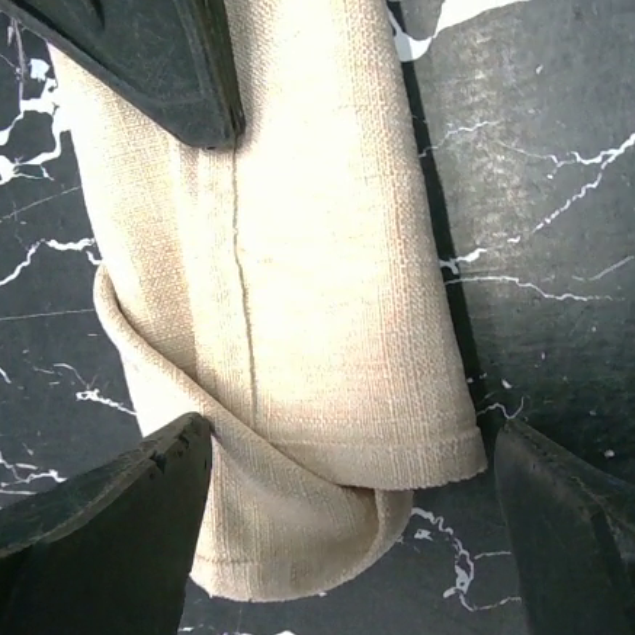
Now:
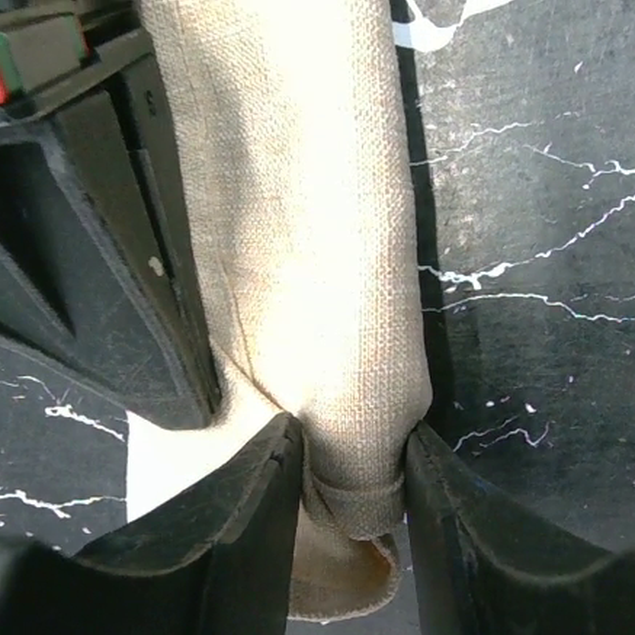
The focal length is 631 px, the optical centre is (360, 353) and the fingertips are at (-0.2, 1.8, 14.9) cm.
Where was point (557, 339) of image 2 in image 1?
[529, 318]
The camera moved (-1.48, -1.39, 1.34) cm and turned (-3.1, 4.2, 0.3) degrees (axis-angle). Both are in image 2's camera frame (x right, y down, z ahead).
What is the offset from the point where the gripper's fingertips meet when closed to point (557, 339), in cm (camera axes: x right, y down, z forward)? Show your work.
Same point in image 1: (529, 318)
Lens distortion: small
Without the rotation = (529, 318) rotated by (3.1, -4.2, -0.3) degrees = (481, 284)
Disparity in x = 481 − 557 = -76 px
Pixels from centre = 481 − 360 = 121 px
Depth = (focal length × move right − pixels from centre × move ahead) ÷ disparity = (631 × (-1.48) − 121 × 1.34) ÷ (-76) = (-933.88 − 162.14) ÷ (-76) = -1096.02 ÷ (-76) = 14.4 cm
Right of the camera = (x − centre x) × depth ÷ focal length = (557 − 360) × 14.4 ÷ 631 = 4.5 cm
Down from the camera = (y − centre y) × depth ÷ focal length = (339 − 353) × 14.4 ÷ 631 = -0.3 cm
Offset = (right, down, depth) − fingertips = (4.5, -0.3, 14.4) − (-0.2, 1.8, 14.9) = (4.7, -2.1, -0.5) cm
Between the fingers? maybe
